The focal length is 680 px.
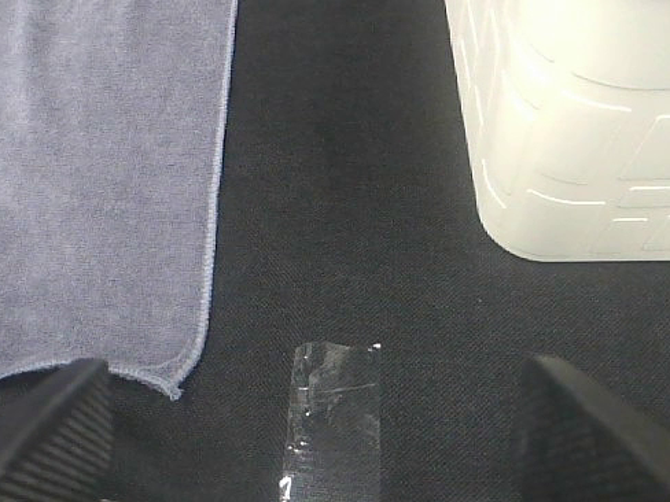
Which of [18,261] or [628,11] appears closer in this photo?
[628,11]

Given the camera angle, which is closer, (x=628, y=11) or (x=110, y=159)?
(x=628, y=11)

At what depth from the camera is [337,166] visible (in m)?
0.411

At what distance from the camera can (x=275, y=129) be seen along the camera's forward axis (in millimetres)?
426

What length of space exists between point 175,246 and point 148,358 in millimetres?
67

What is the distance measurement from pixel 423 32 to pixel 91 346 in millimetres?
299

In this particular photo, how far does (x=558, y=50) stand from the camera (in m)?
0.251

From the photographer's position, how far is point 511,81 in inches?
11.39

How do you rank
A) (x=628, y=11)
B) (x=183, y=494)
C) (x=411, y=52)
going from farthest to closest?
(x=411, y=52)
(x=183, y=494)
(x=628, y=11)

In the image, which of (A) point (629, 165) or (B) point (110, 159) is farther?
(B) point (110, 159)

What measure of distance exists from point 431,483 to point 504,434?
1.67 inches

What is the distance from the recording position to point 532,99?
0.279m

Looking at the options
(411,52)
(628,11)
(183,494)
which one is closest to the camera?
(628,11)

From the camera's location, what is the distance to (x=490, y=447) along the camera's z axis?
0.327m

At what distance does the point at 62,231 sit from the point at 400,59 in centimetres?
24.1

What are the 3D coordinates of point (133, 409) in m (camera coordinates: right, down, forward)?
(-0.097, 0.076, 0.332)

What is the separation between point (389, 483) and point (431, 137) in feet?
0.681

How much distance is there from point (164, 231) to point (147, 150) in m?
0.061

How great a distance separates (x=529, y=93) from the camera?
11.01 inches

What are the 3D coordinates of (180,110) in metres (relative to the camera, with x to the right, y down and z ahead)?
(-0.098, -0.090, 0.433)

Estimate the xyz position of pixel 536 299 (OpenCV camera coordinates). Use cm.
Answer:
(10.5, 2.5, 36.6)

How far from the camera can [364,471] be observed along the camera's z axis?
320 mm

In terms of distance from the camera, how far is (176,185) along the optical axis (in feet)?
1.317
